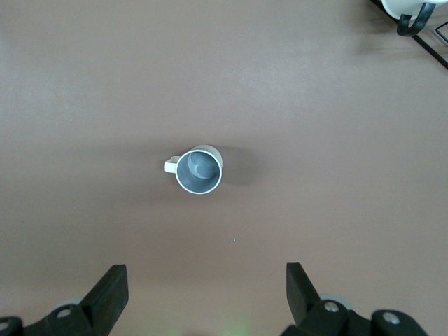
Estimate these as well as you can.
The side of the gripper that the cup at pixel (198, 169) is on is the left.
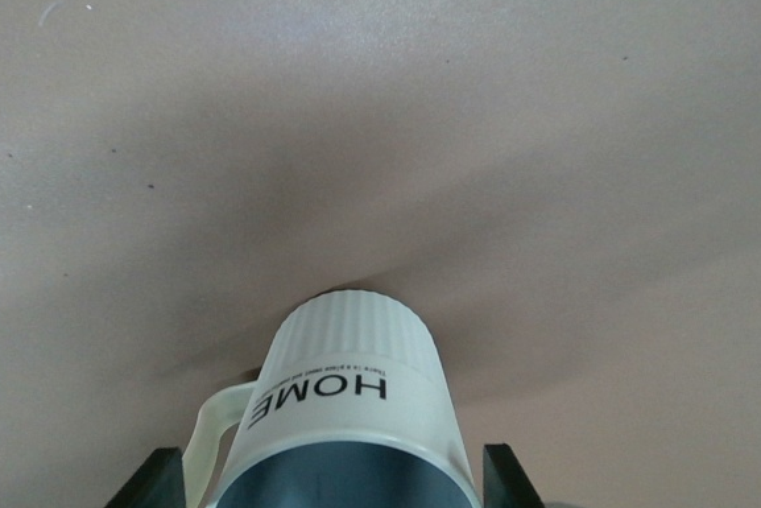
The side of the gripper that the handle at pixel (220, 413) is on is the left.
